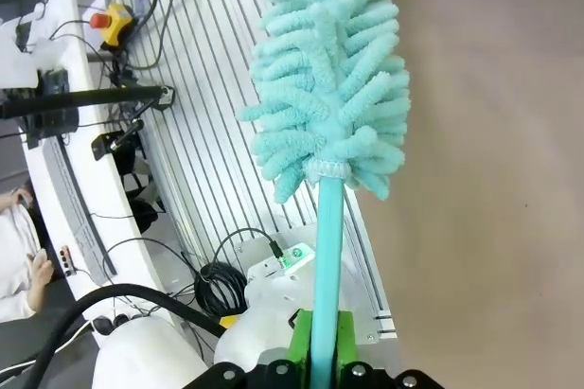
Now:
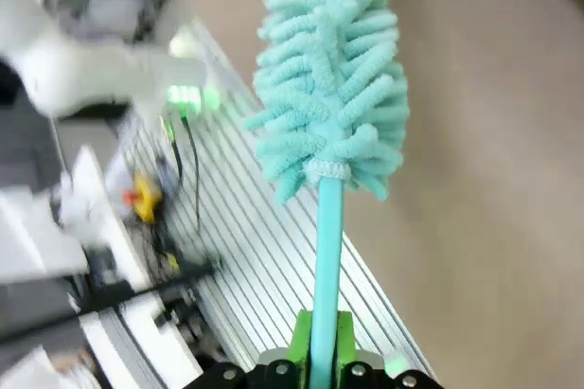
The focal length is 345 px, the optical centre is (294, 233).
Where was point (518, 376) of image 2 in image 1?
[443, 266]
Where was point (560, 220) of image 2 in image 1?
[527, 99]
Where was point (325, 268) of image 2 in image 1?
moved
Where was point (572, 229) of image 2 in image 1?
[538, 114]
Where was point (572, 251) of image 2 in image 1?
[533, 138]
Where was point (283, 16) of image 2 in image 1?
moved
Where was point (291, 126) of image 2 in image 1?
moved
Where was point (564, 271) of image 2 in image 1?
[520, 158]
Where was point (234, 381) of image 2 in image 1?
on the gripper
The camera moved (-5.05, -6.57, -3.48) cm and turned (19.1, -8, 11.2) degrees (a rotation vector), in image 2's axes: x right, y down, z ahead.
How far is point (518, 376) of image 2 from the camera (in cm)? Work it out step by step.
In image 1: (443, 266)
Lens distortion: too large to triangulate
Estimated depth ≈ 33.3 cm
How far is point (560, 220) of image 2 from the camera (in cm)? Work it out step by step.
In image 1: (527, 99)
Lens distortion: too large to triangulate
Estimated depth ≈ 28.2 cm
